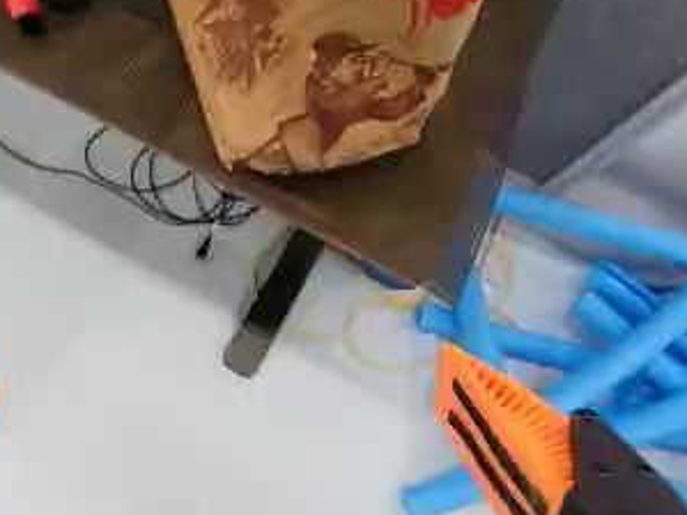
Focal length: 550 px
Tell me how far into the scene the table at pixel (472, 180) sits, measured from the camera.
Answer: About 52.6 cm
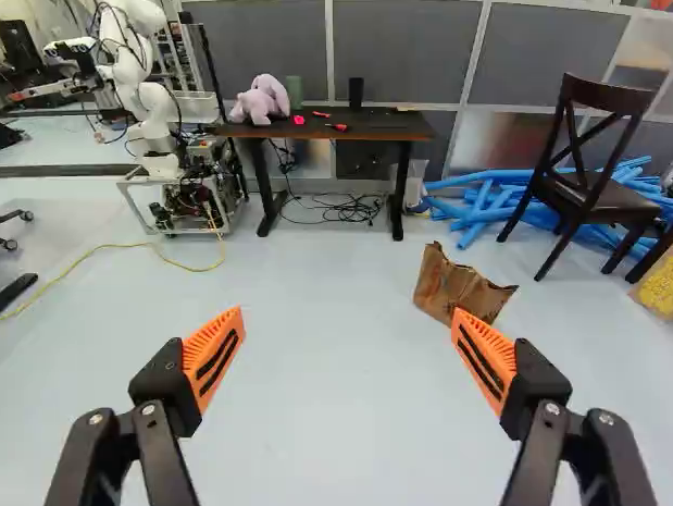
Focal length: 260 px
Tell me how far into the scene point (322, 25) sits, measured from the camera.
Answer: About 151.3 cm
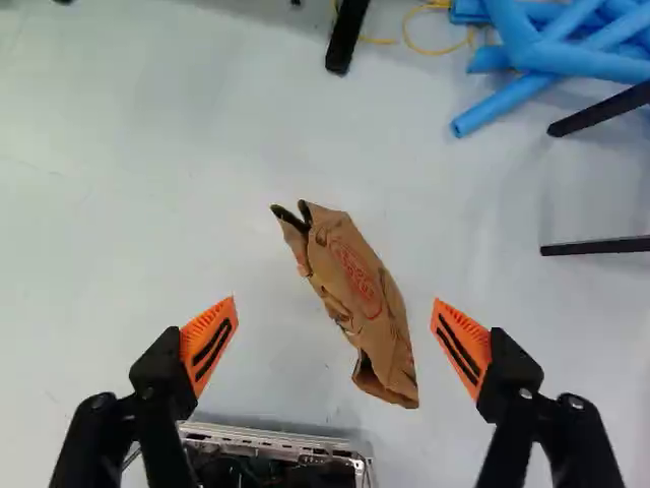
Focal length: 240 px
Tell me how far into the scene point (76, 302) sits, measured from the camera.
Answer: About 67.4 cm
